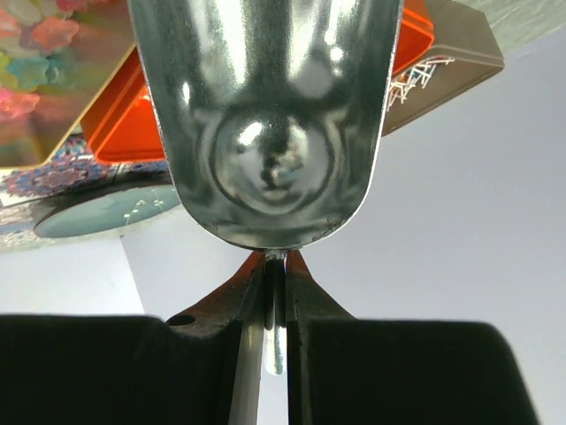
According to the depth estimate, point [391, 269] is 63.4cm from the camera.
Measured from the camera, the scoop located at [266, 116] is 9.8cm away.
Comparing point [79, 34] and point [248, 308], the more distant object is point [79, 34].
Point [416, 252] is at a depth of 61.3cm.
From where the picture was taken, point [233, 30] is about 8.4cm away.
